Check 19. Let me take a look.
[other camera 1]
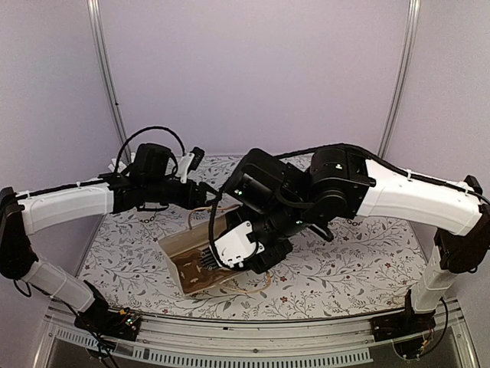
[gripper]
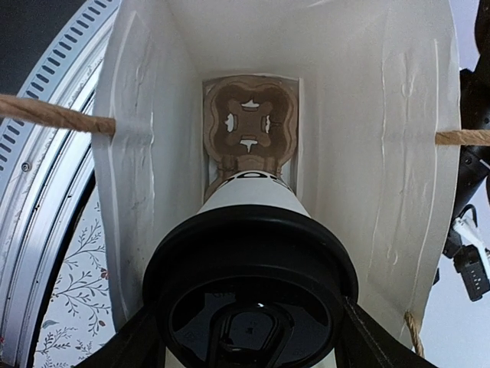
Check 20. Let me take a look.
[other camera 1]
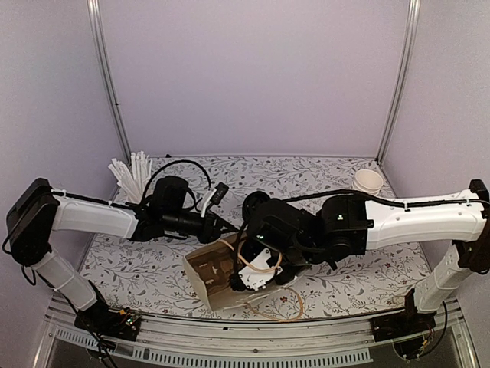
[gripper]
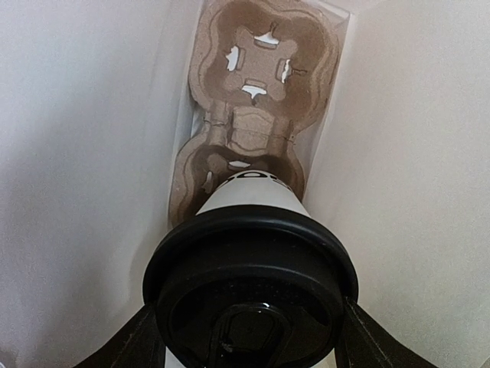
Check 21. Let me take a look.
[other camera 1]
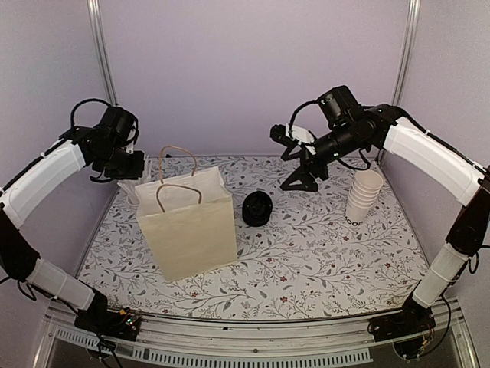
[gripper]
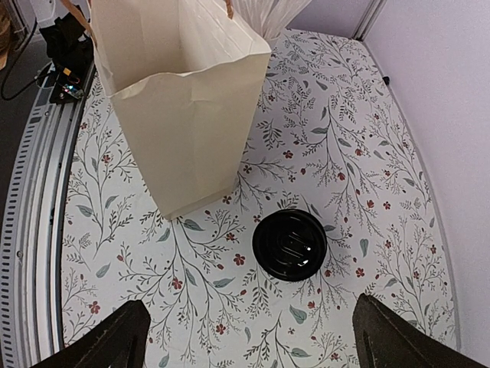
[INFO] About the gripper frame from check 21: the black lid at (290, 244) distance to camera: 31.1 cm
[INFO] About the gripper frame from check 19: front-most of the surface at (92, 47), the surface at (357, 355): the surface at (357, 355)
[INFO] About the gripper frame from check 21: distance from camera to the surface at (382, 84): 58.1 cm
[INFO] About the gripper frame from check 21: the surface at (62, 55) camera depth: 38.2 cm
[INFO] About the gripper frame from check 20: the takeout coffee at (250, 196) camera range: 11.8 cm
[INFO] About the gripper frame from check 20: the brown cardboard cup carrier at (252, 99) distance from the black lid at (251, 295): 13.6 cm
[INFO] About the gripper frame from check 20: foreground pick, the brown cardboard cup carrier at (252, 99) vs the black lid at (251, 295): the black lid
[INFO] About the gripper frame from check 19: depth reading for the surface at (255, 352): 8.3 cm
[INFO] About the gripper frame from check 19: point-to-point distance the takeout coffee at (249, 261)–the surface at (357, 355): 5.3 cm
